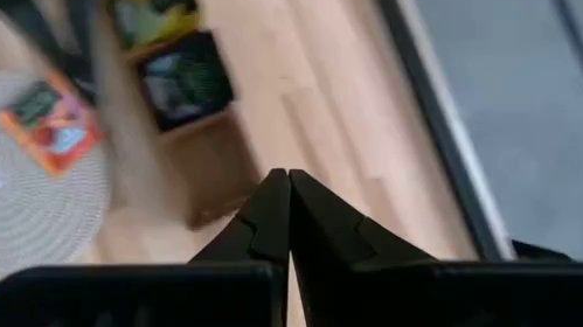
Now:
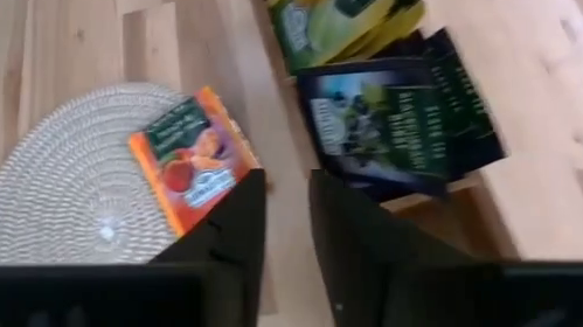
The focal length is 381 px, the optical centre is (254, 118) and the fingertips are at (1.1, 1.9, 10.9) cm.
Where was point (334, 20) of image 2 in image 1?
[152, 16]
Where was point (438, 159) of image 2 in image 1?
[210, 90]
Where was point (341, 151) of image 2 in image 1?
[166, 106]
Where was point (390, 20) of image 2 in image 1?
[183, 19]
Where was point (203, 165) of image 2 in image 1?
[61, 126]
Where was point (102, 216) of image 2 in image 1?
out of view
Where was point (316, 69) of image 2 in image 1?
[145, 54]
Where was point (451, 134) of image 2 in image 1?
[215, 77]
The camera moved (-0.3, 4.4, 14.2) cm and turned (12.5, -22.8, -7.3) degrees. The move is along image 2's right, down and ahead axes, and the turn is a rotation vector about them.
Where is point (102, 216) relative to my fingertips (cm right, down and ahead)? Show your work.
In image 1: out of view, so can't triangulate
Estimated depth ≈ 24.8 cm
Right of the camera = (x − centre x) × depth / focal length = (102 − 254) × 24.8 / 381 = -9.9 cm
Down from the camera = (y − centre y) × depth / focal length = (216 − 118) × 24.8 / 381 = 6.4 cm
From the fingertips = (right, down, depth) − fingertips = (-9.9, 6.4, 24.8) − (1.1, 1.9, 10.9) = (-11.0, 4.5, 13.9) cm
Between the fingers? no
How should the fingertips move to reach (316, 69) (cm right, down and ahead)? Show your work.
In image 1: (145, 54)
Lens distortion: small
Corrected for the turn = (145, 54) rotated by (-12.5, 22.8, 7.3) degrees = (304, 136)
Shift in y = 136 − 69 = 67 px
Pixels from centre = 136 − 118 = 18 px
Depth = (focal length × move down − pixels from centre × move ahead) / shift = (381 × 4.4 − 18 × 14.2) / 67 = (1676.4 − 255.6) / 67 = 1420.8 / 67 = 21.2 cm
Right of the camera = (x − centre x) × depth / focal length = (316 − 254) × 21.2 / 381 = 3.4 cm
Down from the camera = (y − centre y) × depth / focal length = (69 − 118) × 21.2 / 381 = -2.7 cm
From the fingertips = (right, down, depth) − fingertips = (3.4, -2.7, 21.2) − (1.1, 1.9, 10.9) = (2.3, -4.6, 10.3) cm
Between the fingers? no
